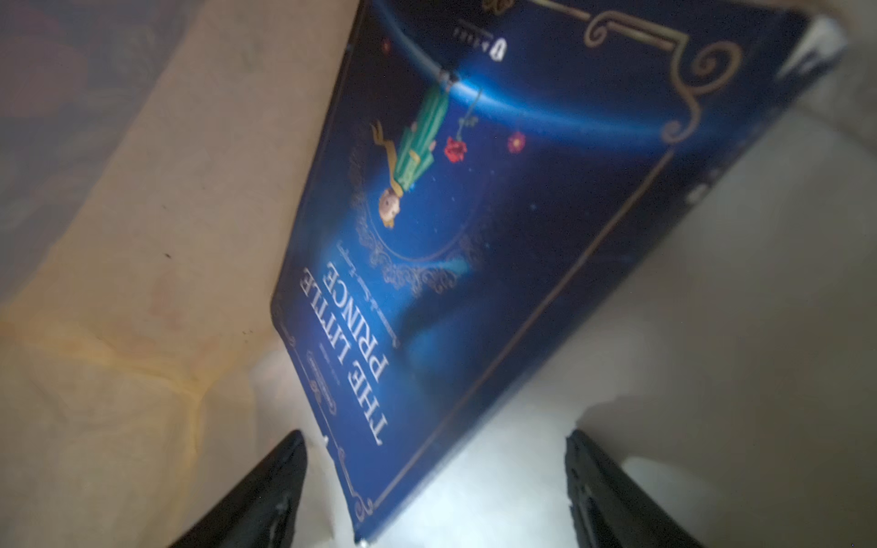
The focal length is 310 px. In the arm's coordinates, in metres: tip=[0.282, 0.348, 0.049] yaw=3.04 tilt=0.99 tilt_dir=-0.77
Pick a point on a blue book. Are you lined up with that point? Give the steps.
Blue book: pixel (531, 130)
Where the gripper would land if lowered straight down: (461, 436)
Error right in the image ≈ 0.030 m
Error up in the image ≈ 0.084 m
Image right, in the arm's axes = (cos(yaw), sin(yaw)) = (cos(3.04), sin(3.04)) = (-0.995, 0.101)
Image up, in the arm's axes = (-sin(yaw), cos(yaw)) = (-0.101, -0.995)
Move = error right · image right + error up · image up = 0.030 · (-0.995, 0.101) + 0.084 · (-0.101, -0.995) = (-0.038, -0.081) m
Goal = tip + move = (0.282, 0.348) + (-0.038, -0.081) = (0.244, 0.267) m
Distance to move = √((-0.038)² + (-0.081)²) = 0.089 m
Lined up (within 0.02 m)? 0.089 ≥ 0.02, so no
